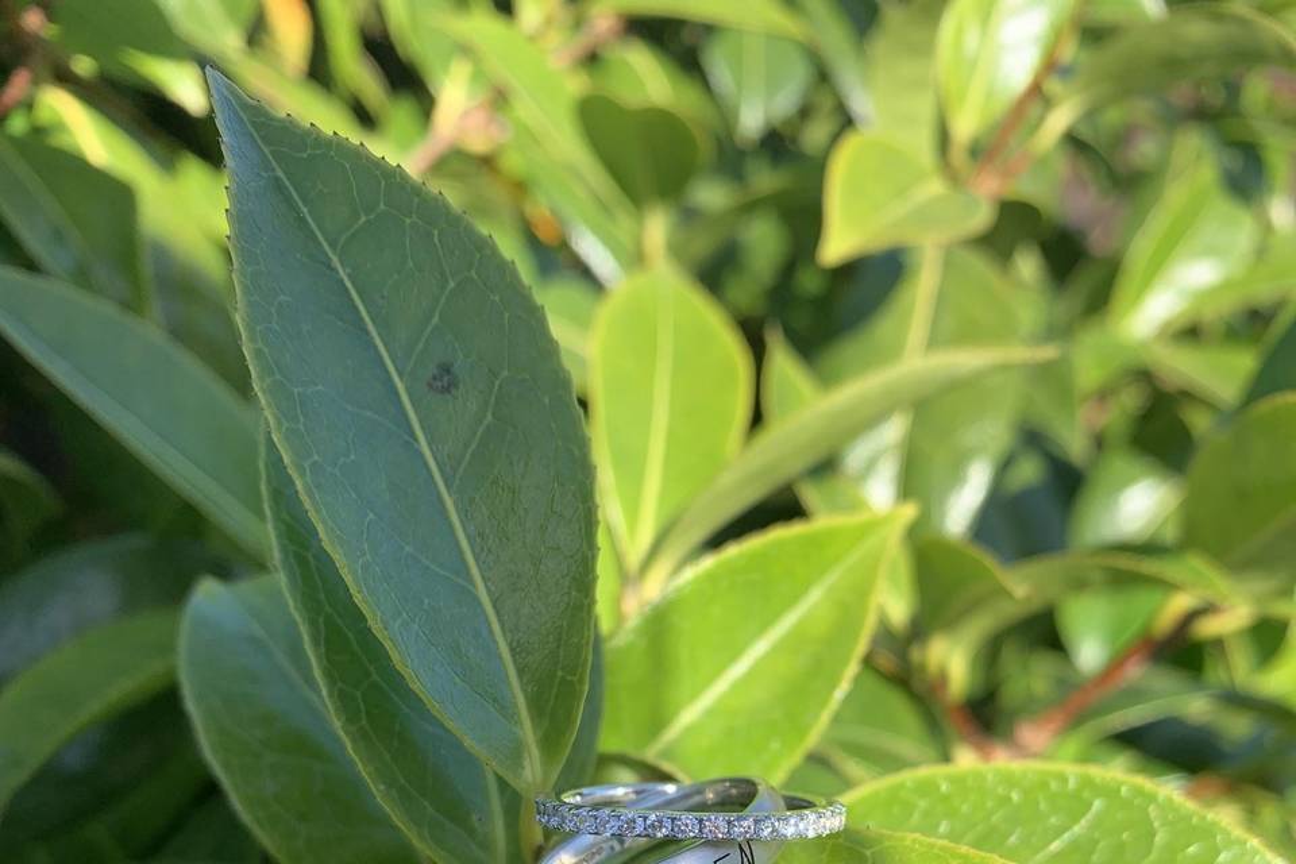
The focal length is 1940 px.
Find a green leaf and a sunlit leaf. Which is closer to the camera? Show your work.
Green leaf: pixel (423, 431), depth ≈ 12.7 cm
Sunlit leaf: pixel (663, 401), depth ≈ 21.2 cm
Compare the depths: 12.7 < 21.2
Answer: green leaf
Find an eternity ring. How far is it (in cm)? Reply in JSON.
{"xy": [690, 820], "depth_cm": 12.5}
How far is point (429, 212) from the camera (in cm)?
12.6
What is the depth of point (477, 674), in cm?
12.9
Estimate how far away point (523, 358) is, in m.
0.131
